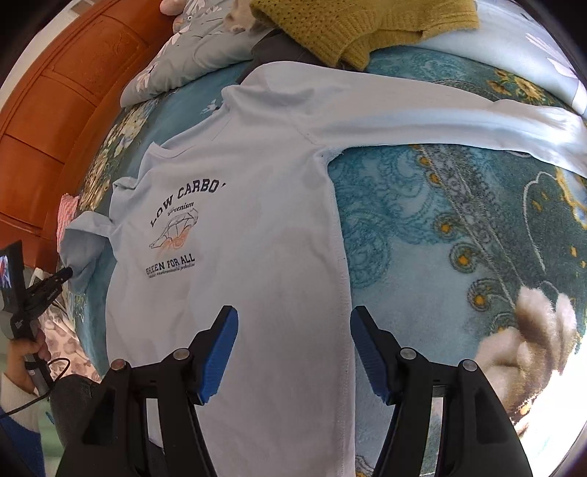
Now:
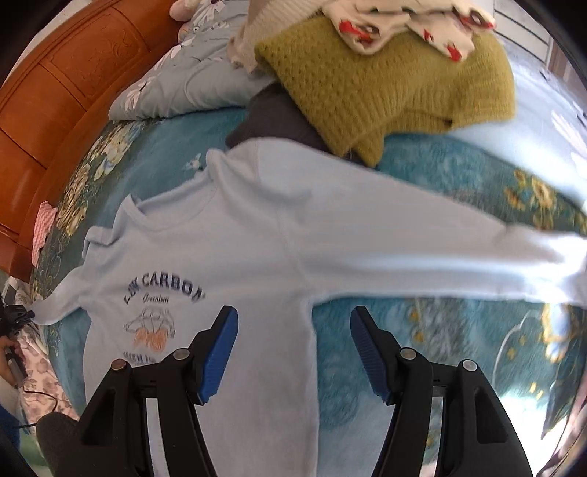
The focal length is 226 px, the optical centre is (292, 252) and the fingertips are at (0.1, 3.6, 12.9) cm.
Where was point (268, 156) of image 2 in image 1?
[274, 73]
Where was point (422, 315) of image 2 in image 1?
[431, 160]
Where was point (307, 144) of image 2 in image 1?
[304, 62]
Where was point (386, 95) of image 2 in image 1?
[359, 17]
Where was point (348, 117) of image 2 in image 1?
[333, 36]
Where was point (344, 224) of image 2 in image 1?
[344, 104]
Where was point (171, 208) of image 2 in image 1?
[192, 139]
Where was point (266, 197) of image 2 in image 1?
[276, 103]
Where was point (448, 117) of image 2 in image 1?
[418, 29]
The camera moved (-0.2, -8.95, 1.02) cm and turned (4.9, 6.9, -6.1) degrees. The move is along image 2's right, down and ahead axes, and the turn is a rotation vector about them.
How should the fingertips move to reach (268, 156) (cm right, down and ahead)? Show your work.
In image 1: (274, 73)
Lens distortion: too large to triangulate
Depth ~ 17.7 cm
Right of the camera ~ -2.0 cm
Down from the camera ~ -8.1 cm
Offset = (right, down, depth) - fingertips = (-2.0, -8.1, 17.7) - (0.1, 3.6, 12.9) = (-2.1, -11.7, 4.8) cm
Between the fingers? no
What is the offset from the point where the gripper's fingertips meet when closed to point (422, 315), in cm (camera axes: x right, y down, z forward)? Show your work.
In image 1: (431, 160)
Lens distortion: too large to triangulate
Depth ~ 13.8 cm
Right of the camera ~ 9.3 cm
Down from the camera ~ 4.4 cm
Offset = (right, down, depth) - fingertips = (9.3, 4.4, 13.8) - (0.1, 3.6, 12.9) = (9.2, 0.8, 0.9) cm
Between the fingers? no
